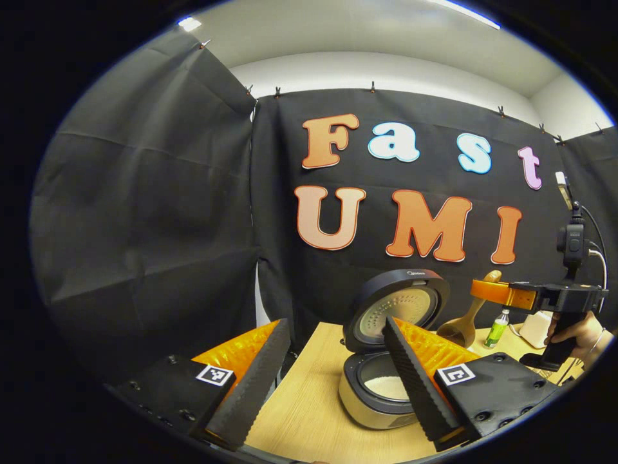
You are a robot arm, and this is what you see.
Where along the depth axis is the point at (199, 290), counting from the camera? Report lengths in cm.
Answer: about 65.3 centimeters
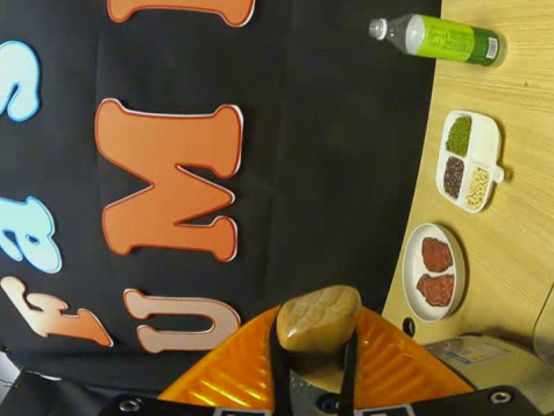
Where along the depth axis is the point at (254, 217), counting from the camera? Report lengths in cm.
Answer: about 82.4 centimeters
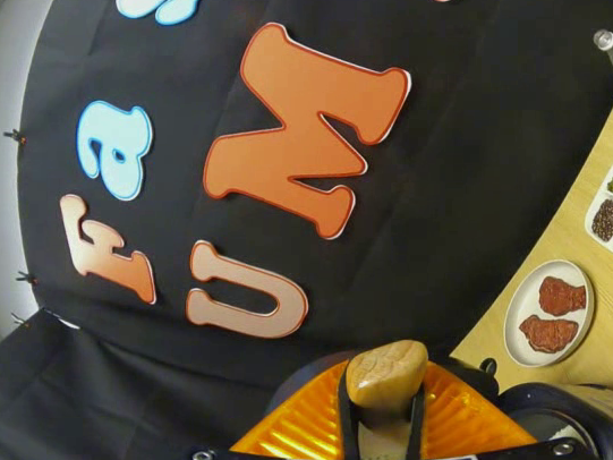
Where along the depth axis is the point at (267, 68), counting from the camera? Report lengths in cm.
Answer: about 60.0 centimeters
